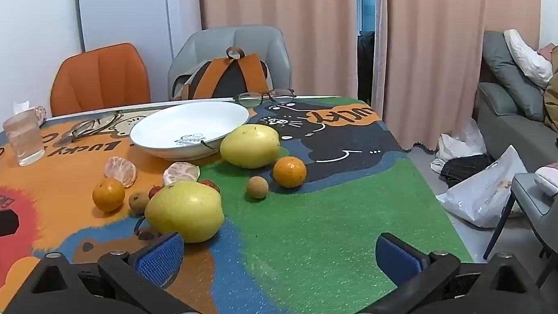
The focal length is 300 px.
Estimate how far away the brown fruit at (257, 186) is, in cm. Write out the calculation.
Real size ~ 2.8 cm
Endpoints: (256, 200), (258, 176)
Size in pixels = sqrt((258 - 256)**2 + (200 - 176)**2) = 24 px
Distance from the camera = focal length * real size / size in pixels = 300 * 2.8 / 24 = 35.0 cm
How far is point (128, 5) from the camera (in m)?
1.107
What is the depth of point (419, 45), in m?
1.589
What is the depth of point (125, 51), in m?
1.147
